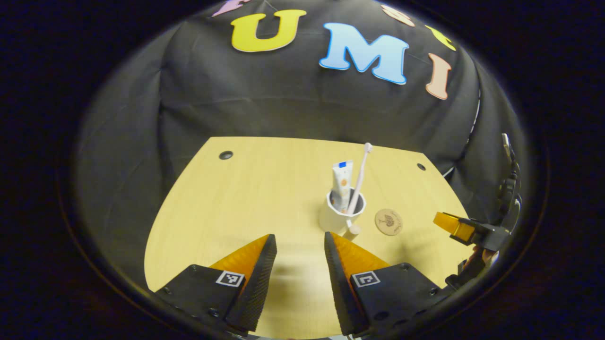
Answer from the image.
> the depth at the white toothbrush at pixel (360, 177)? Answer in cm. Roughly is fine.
Close to 29 cm.
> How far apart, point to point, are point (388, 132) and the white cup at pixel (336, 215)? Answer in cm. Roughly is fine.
I get 67 cm.
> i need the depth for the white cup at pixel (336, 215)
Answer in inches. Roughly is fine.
10 in.
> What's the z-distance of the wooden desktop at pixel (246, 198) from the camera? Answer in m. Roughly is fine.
Roughly 0.38 m.
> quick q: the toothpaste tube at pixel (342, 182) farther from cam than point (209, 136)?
no
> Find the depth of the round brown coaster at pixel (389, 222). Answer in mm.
Around 335 mm.
